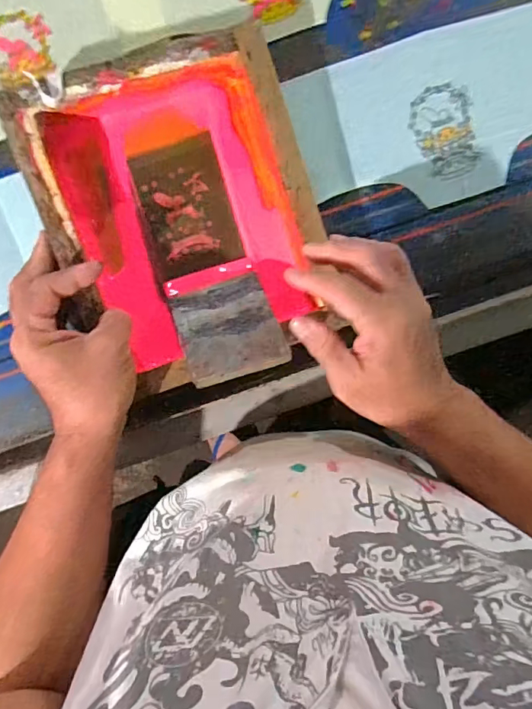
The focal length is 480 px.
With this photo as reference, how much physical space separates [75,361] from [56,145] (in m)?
0.206

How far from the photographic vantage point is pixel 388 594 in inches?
10.35

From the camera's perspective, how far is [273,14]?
0.488m

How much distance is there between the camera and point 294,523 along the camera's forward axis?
0.328 m

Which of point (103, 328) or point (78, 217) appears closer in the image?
point (103, 328)

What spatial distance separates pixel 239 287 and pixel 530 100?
333 millimetres

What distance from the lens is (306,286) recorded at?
379 millimetres

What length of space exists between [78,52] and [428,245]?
1.211 feet

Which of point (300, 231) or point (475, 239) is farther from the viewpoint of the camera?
point (475, 239)

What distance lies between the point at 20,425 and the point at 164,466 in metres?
0.167

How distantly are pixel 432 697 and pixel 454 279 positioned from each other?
402 mm

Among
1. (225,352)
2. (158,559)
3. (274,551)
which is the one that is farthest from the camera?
(225,352)

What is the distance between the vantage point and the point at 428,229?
50.4 centimetres

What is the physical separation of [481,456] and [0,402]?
1.441ft

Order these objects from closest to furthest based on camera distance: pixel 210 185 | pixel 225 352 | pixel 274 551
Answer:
pixel 274 551
pixel 225 352
pixel 210 185

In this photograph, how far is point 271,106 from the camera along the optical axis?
0.438 metres

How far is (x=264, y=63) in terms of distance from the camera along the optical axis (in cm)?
43.7

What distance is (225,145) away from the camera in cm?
47.1

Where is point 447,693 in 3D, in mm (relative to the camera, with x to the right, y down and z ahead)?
(83, 155, 206)

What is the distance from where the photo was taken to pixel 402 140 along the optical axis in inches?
19.75

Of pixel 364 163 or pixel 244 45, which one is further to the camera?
pixel 364 163

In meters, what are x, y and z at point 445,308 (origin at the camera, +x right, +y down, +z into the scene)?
(0.183, -0.043, 0.519)

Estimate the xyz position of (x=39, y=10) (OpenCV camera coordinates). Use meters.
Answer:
(-0.205, -0.304, 0.468)
